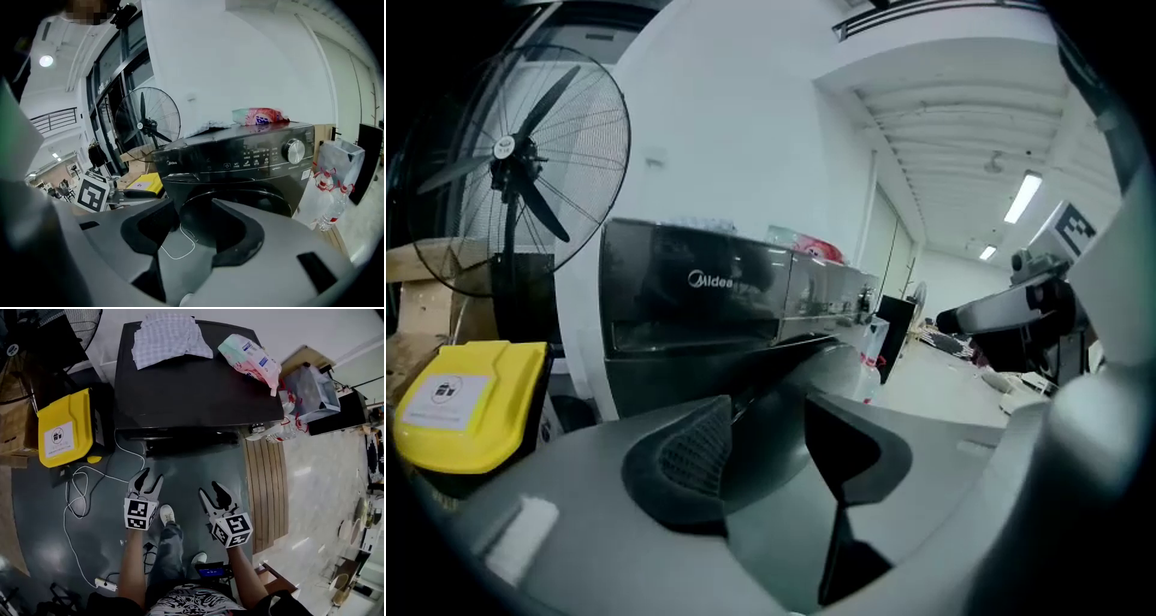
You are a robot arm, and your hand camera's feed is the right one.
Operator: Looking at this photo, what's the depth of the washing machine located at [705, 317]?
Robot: Around 182 millimetres
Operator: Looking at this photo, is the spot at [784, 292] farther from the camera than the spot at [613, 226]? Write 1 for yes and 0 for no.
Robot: 1
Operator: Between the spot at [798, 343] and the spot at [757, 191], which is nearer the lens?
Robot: The spot at [798, 343]
